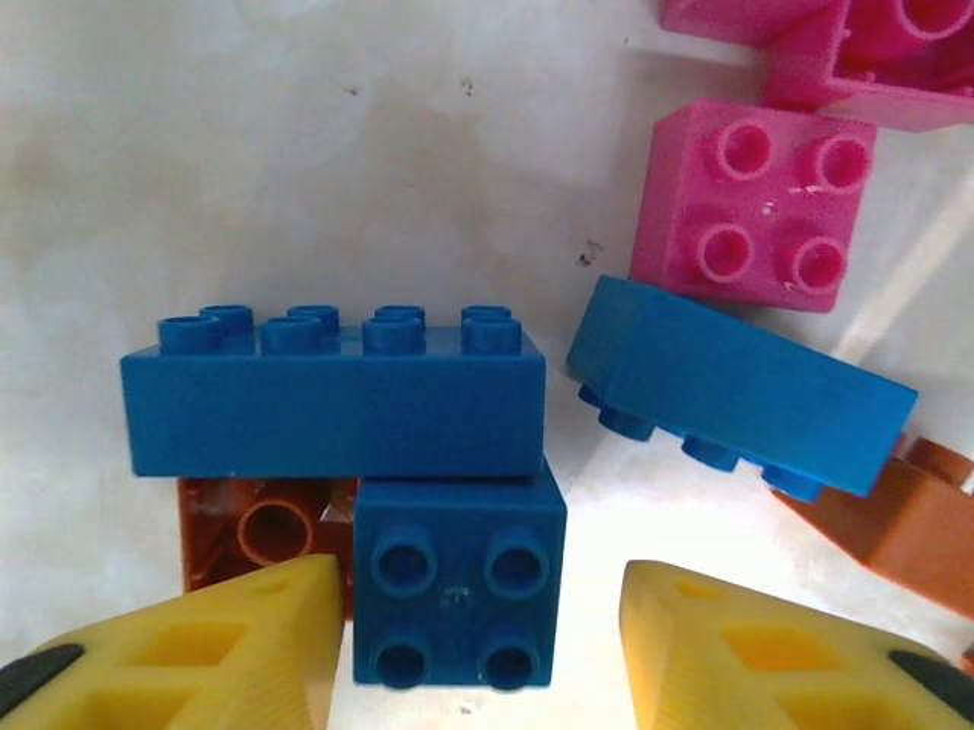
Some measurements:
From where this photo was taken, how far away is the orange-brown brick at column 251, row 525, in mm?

104 millimetres

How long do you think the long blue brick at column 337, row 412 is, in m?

0.062 metres

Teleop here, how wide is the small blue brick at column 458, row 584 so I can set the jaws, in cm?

3.0 centimetres

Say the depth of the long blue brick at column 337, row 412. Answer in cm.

8.8 centimetres

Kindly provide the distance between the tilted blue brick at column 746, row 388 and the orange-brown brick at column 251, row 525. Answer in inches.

3.3 inches

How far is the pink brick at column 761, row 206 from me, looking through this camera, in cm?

9.8 centimetres

